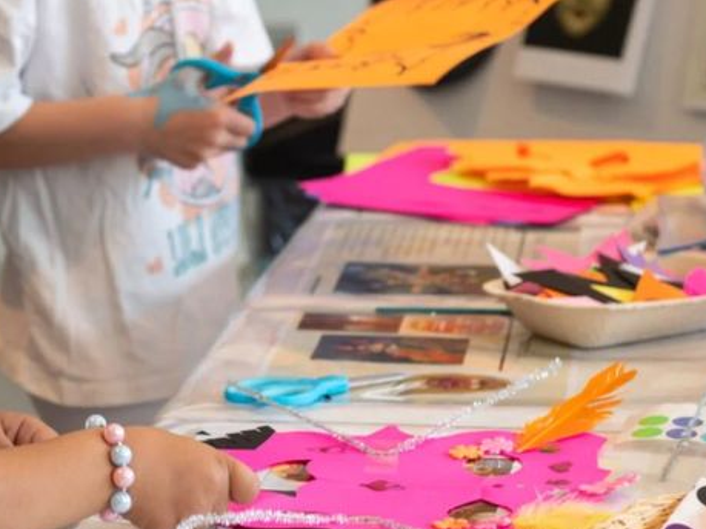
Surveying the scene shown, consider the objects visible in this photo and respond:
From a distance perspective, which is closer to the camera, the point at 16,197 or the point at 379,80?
the point at 379,80

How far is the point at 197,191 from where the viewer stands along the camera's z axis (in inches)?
74.9

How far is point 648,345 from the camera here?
4.75 feet

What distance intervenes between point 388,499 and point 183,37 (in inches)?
33.9

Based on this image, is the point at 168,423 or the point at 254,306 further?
the point at 254,306

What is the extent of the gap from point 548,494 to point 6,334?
2.90 feet

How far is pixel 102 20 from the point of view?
1.77 m

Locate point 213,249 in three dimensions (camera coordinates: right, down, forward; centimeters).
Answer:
(-14, -1, 193)

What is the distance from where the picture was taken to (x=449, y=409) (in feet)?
4.20

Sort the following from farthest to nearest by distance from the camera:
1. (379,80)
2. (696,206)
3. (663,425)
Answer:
(696,206) → (379,80) → (663,425)

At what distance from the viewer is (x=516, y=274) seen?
150 cm

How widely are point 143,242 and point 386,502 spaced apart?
774 mm

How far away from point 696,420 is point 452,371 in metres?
0.20

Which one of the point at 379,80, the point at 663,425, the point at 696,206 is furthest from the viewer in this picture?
the point at 696,206

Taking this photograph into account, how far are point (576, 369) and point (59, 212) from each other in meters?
0.64

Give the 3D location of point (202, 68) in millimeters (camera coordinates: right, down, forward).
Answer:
(-143, -186, 1769)

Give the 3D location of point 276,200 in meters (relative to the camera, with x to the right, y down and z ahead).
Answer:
(-0.15, -0.13, 3.69)

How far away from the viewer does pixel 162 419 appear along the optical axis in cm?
126

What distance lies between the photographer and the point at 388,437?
1212 millimetres

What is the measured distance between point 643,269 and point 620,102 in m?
0.88

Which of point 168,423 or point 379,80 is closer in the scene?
point 168,423

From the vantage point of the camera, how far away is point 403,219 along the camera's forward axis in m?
1.92

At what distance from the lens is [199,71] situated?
1.77 m
